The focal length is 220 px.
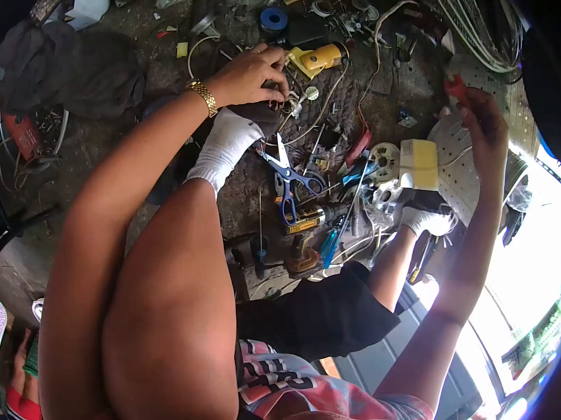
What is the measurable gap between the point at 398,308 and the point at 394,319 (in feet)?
1.385

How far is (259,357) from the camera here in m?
0.239

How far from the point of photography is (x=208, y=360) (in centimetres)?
10.4

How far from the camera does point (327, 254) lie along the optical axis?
27.50 inches

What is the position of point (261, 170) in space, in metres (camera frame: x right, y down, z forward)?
(-0.044, -0.093, 0.497)

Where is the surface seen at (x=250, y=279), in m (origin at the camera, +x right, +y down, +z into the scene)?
(-0.101, 0.242, 0.721)

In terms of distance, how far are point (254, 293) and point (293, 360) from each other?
515mm

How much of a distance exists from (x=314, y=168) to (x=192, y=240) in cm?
41.3

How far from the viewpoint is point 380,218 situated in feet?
2.179

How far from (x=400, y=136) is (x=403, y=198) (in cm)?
23.7

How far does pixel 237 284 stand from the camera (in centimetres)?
57.2

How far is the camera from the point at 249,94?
0.279 meters

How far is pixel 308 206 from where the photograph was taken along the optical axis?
0.578 metres

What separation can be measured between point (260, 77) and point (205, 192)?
18.9 cm

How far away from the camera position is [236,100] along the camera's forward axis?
0.908ft

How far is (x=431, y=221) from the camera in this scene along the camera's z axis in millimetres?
607

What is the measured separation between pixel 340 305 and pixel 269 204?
313 mm

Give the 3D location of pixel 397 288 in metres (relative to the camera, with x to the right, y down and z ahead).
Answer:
(0.308, 0.198, 0.474)
